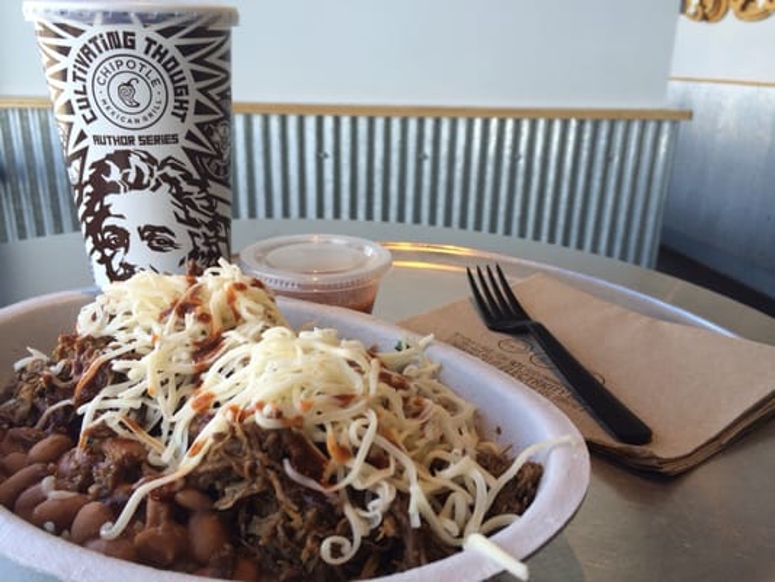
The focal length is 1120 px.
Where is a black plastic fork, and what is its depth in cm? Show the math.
Position in the image: (564, 361)
Endpoints: (466, 269), (646, 443)
Size in pixels = √((646 − 466)² + (443 − 269)²) = 250 px
Physical size ≈ 10.7 cm
Distance from the camera = focal length × physical size / size in pixels = 1120 × 10.7 / 250 = 47.9 cm
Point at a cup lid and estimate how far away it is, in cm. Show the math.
Position in the image: (316, 262)
Endpoints: (240, 262), (391, 262)
Size in pixels = 391 − 240 = 151 px
Physical size ≈ 7.0 cm
Distance from the camera = focal length × physical size / size in pixels = 1120 × 7.0 / 151 = 51.9 cm
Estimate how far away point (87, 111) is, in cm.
47.5
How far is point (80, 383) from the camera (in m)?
0.39
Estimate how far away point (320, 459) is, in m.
0.35
